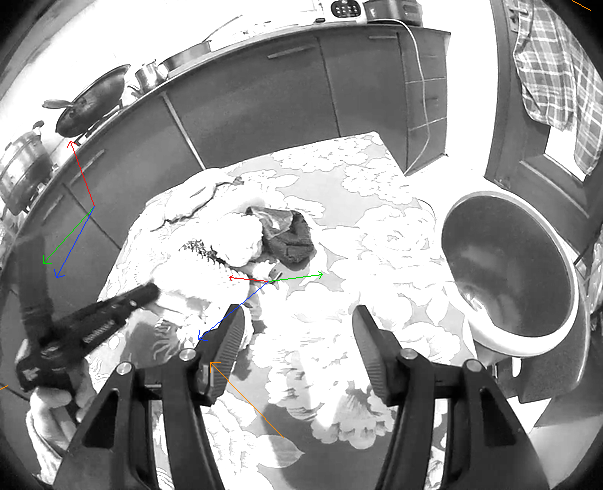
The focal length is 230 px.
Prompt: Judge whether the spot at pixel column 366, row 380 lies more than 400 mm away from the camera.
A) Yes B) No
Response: B

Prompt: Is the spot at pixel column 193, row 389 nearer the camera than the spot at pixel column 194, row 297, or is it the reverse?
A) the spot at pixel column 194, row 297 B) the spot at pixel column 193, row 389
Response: B

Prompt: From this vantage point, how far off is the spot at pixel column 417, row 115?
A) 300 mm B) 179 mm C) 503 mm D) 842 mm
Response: D

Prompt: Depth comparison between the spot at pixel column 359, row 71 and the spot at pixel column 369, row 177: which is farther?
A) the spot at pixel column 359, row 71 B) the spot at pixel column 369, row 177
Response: A

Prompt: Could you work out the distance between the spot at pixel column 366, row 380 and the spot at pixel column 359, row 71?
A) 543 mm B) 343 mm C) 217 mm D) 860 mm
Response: D

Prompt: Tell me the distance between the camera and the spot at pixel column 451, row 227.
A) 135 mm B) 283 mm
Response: B

